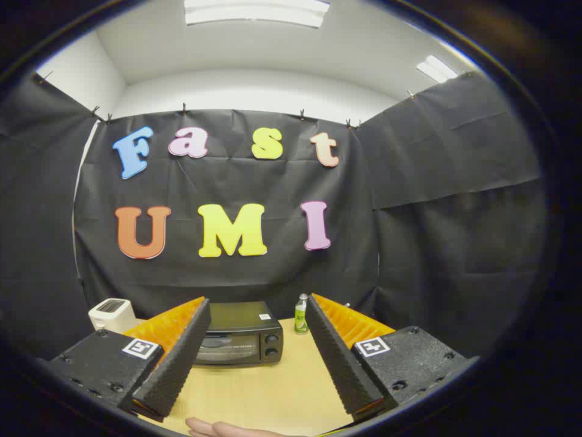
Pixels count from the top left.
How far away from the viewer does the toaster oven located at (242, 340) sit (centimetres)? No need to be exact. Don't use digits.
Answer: Forty centimetres
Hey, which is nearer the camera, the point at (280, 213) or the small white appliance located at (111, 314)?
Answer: The small white appliance located at (111, 314)
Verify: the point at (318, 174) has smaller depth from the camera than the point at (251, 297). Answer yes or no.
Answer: No
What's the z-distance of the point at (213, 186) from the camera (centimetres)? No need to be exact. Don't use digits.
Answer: Ninety-five centimetres
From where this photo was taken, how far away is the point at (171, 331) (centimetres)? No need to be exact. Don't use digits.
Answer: Seven centimetres
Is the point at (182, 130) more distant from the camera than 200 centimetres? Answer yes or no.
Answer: No
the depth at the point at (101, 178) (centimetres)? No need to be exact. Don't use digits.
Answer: Sixty-eight centimetres
